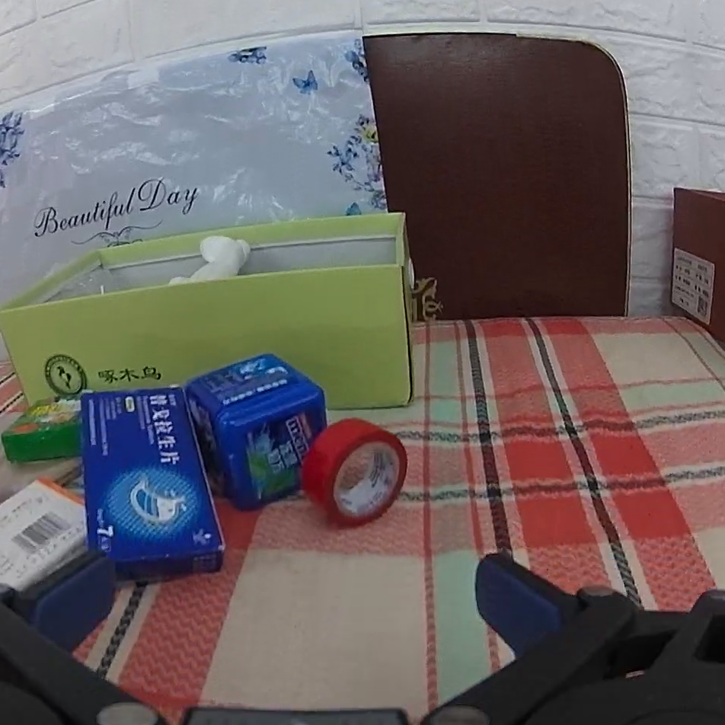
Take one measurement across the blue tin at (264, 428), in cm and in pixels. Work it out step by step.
Physical size ~ 7.2 cm
Edge pixels: (242, 362), (287, 497)
Apparent size = sqrt((287 - 242)**2 + (497 - 362)**2) = 142 px
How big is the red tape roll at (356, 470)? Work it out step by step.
Physical size ~ 4.8 cm
Edge pixels: (328, 522), (377, 426)
Apparent size = sqrt((377 - 328)**2 + (522 - 426)**2) = 108 px
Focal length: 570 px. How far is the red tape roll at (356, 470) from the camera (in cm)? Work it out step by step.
Depth = focal length * physical size / apparent size = 570 * 4.8 / 108 = 25.3 cm
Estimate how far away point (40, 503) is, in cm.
25.9
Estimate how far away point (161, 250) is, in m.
0.467
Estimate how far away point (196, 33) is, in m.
0.399
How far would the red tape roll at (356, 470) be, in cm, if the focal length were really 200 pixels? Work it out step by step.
Depth = focal length * physical size / apparent size = 200 * 4.8 / 108 = 8.9 cm
